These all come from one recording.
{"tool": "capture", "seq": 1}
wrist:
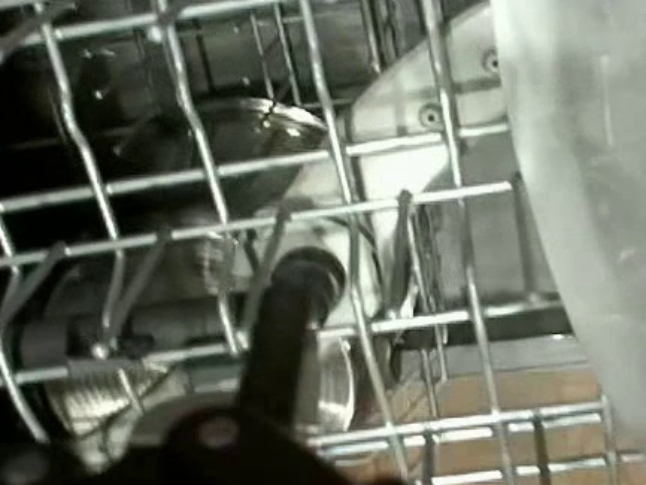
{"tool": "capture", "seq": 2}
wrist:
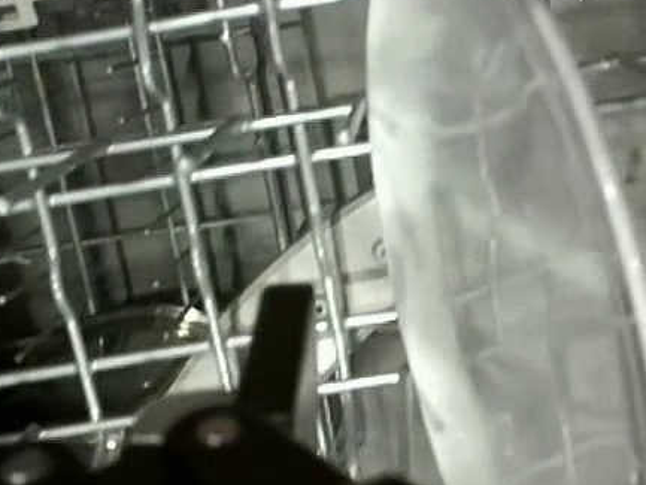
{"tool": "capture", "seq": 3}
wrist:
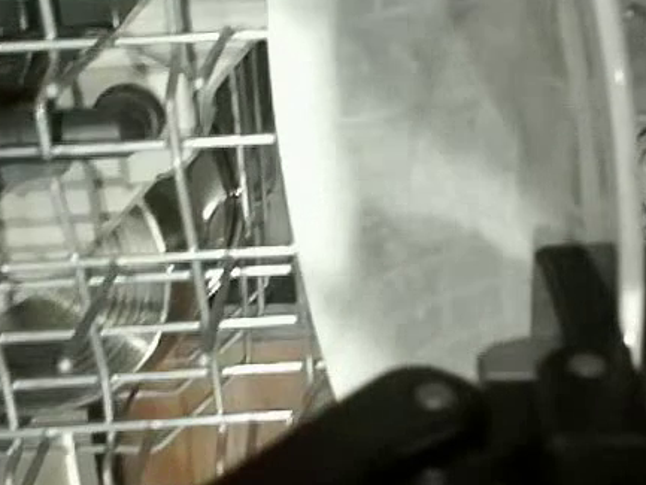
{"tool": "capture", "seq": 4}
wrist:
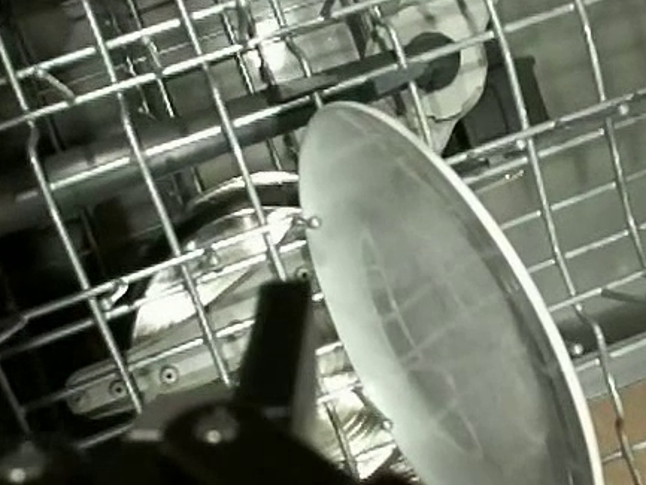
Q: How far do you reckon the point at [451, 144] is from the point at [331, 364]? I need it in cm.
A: 12.7 centimeters
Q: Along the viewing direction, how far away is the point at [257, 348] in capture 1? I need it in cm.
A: 13.8 centimeters
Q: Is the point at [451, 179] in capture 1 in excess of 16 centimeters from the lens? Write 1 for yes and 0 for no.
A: 1
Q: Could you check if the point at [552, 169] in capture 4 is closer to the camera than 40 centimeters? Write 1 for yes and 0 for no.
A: 0
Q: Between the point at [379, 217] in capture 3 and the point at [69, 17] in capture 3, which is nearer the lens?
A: The point at [379, 217] in capture 3
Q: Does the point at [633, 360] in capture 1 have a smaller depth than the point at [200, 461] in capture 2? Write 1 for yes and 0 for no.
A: 0
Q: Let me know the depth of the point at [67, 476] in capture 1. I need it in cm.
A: 11.0 centimeters
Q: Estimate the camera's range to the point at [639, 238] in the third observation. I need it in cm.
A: 14.6 centimeters
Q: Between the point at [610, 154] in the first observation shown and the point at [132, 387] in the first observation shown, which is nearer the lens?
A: The point at [610, 154] in the first observation shown
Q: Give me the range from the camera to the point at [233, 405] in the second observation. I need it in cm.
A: 12.0 centimeters
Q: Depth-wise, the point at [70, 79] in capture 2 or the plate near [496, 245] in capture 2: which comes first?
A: The plate near [496, 245] in capture 2
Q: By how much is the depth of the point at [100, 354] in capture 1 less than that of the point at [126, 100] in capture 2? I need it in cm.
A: 38.4 centimeters
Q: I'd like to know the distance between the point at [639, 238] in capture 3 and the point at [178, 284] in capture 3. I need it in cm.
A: 35.2 centimeters
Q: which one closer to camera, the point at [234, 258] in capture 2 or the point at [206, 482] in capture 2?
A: The point at [206, 482] in capture 2
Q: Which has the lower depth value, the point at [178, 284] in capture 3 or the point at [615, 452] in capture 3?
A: The point at [615, 452] in capture 3
